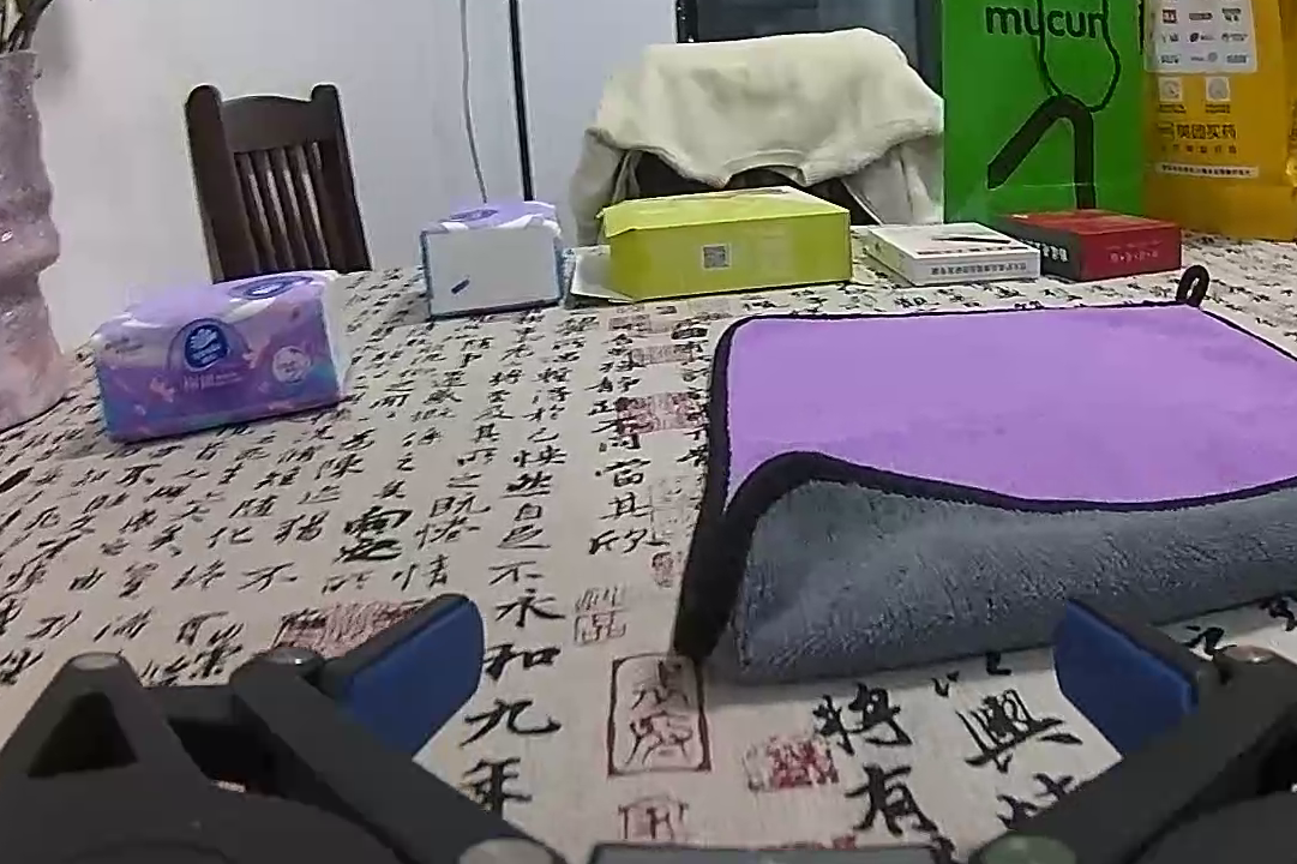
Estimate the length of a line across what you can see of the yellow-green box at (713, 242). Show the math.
Actual size ~ 16.8 cm
Edge pixels: (610, 252), (848, 230)
Apparent size = sqrt((848 - 610)**2 + (252 - 230)**2) = 239 px
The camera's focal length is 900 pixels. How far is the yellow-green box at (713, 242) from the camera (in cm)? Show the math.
Depth = focal length * actual size / apparent size = 900 * 16.8 / 239 = 63.3 cm
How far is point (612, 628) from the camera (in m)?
0.232
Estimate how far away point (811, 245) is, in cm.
62.7
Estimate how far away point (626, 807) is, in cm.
16.7
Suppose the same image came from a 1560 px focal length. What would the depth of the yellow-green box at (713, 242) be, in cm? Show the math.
Depth = focal length * actual size / apparent size = 1560 * 16.8 / 239 = 109.7 cm
